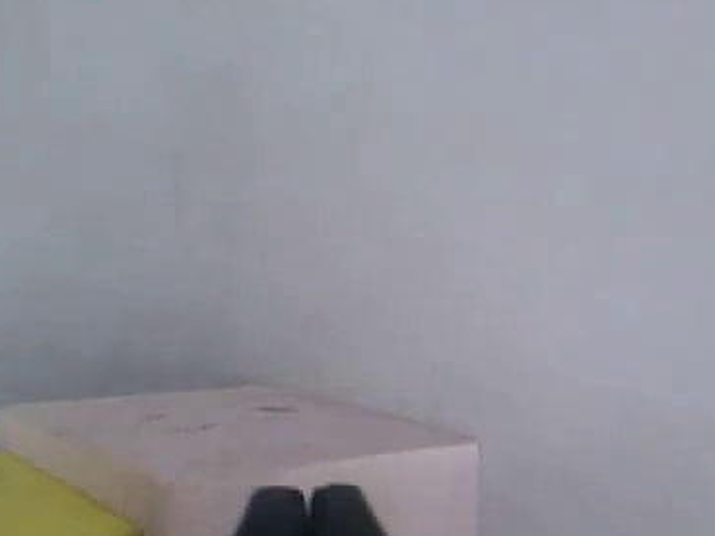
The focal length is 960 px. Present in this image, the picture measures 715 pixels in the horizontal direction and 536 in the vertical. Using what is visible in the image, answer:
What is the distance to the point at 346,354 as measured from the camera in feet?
0.80

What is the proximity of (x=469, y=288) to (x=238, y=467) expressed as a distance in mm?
70

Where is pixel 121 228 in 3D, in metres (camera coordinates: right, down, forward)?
(-0.082, -0.014, 0.330)

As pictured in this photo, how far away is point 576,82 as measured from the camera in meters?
0.19

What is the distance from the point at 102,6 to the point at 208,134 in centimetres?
8.6

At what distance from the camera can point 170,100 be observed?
306mm

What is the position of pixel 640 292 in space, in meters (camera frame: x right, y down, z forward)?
(0.052, 0.005, 0.182)

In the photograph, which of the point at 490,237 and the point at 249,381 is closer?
the point at 490,237

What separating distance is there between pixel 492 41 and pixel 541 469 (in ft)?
0.29

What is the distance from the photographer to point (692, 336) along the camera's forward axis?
17.4cm

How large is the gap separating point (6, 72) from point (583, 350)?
307 mm

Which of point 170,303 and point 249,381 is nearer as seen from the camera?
point 249,381

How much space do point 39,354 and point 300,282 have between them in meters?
0.17

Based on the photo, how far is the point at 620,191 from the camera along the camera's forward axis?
184 mm

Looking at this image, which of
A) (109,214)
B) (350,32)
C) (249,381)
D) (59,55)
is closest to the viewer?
(350,32)

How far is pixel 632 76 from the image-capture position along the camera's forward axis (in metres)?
0.18

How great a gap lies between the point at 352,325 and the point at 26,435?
0.277 ft

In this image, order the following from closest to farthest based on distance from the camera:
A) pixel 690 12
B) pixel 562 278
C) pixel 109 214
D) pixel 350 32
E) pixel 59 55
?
pixel 690 12, pixel 562 278, pixel 350 32, pixel 109 214, pixel 59 55

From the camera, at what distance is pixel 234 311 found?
11.05 inches

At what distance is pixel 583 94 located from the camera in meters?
0.19

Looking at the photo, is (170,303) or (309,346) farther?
(170,303)

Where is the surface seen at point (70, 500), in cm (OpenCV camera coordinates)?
(-5.3, 4.3, 17.5)

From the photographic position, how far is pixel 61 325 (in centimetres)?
36.9
